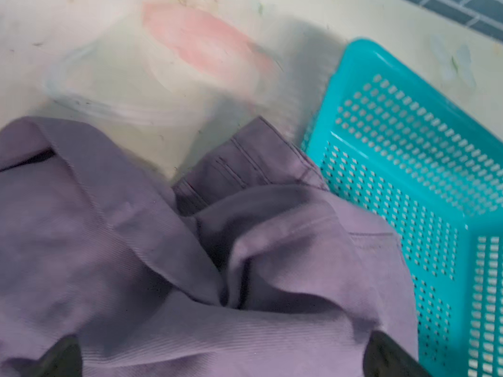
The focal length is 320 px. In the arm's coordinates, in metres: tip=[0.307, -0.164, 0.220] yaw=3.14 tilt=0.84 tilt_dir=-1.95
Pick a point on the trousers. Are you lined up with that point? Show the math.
Trousers: pixel (123, 246)
Where the gripper would land, going straight down: (146, 301)
Error right in the image ≈ -0.016 m
Error up in the image ≈ 0.032 m
Image right, in the arm's axes = (cos(yaw), sin(yaw)) = (cos(3.14), sin(3.14)) = (-1.000, 0.002)
Image up, in the arm's axes = (-sin(yaw), cos(yaw)) = (-0.002, -1.000)
Move = error right * image right + error up * image up = -0.016 * (-1.000, 0.002) + 0.032 * (-0.002, -1.000) = (0.016, -0.032) m
New position = tip + move = (0.307, -0.164) + (0.016, -0.032) = (0.323, -0.196) m
Length of the move = sqrt(0.016^2 + (-0.032)^2) = 0.036 m
Lined up (within 0.02 m)? 0.036 >= 0.02, so no
